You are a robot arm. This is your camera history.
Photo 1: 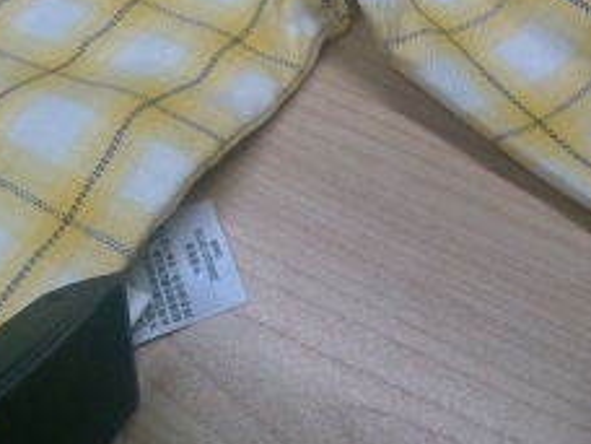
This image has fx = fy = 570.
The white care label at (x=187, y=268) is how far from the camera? The camera is 4.3 inches from the white care label at (x=187, y=268).
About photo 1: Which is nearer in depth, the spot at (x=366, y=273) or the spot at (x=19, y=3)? the spot at (x=366, y=273)
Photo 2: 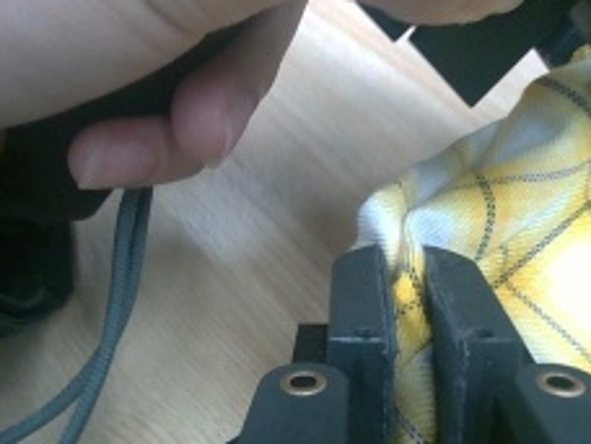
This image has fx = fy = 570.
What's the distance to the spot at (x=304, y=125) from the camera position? Somewhere near 6.7 inches.
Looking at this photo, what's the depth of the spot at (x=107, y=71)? Roughly 2.8 inches from the viewpoint.
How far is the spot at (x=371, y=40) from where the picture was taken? Depth: 7.7 inches.
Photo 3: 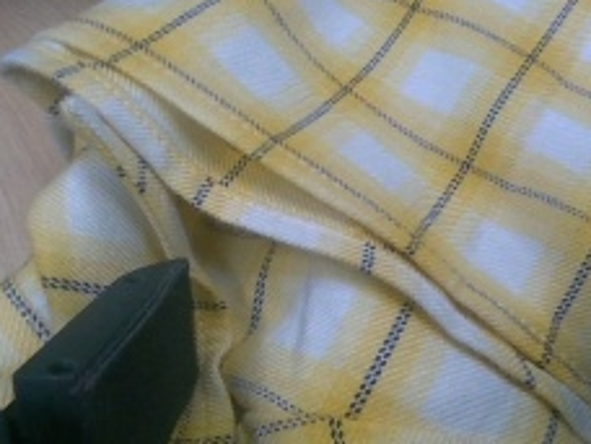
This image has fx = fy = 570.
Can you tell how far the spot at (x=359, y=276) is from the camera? 4.4 inches from the camera.
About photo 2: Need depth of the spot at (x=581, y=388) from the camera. Maybe 2.5 inches.
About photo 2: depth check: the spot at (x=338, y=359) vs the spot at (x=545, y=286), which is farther The spot at (x=545, y=286) is further.
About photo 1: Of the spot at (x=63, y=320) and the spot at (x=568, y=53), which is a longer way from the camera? The spot at (x=568, y=53) is more distant.
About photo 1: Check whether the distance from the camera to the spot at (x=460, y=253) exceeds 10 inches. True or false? false
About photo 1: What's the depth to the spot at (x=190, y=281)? It's 4.3 inches away.
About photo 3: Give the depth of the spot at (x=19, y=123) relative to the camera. 6.1 inches from the camera.
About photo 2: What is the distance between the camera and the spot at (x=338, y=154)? It's roughly 6.4 inches from the lens.
